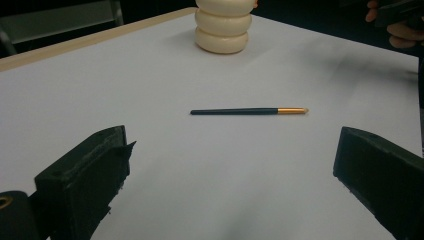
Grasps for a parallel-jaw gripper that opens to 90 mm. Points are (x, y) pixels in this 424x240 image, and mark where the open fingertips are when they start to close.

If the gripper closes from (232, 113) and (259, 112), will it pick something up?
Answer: No

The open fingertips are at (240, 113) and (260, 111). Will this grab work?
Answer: No

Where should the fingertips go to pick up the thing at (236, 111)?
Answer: [[248, 106], [252, 120]]

